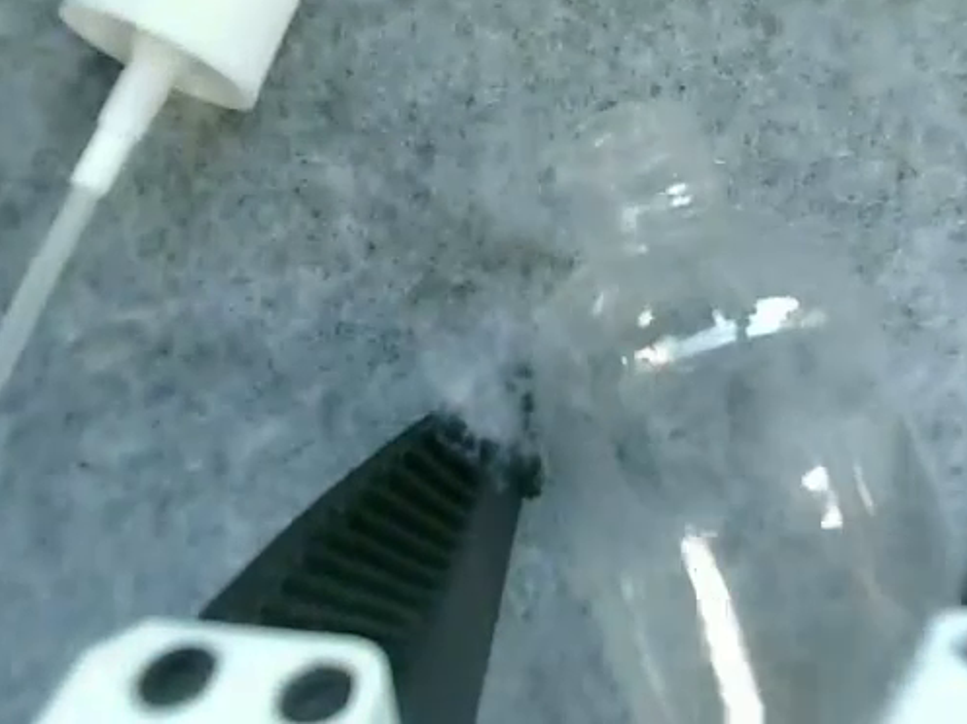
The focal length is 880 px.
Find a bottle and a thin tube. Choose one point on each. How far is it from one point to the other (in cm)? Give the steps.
Bottle: pixel (742, 355), depth: about 10.8 cm
Thin tube: pixel (41, 275), depth: about 10.4 cm
Offset in the image plane: about 8.4 cm
Depth offset = 10.8 - 10.4 = 0.4 cm
Total distance = sqrt(offset in the image plane^2 + depth offset^2) = sqrt(8.4^2 + 0.4^2) = 8.4 cm
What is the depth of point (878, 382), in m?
0.12
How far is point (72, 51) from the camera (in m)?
0.11
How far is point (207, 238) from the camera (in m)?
0.11
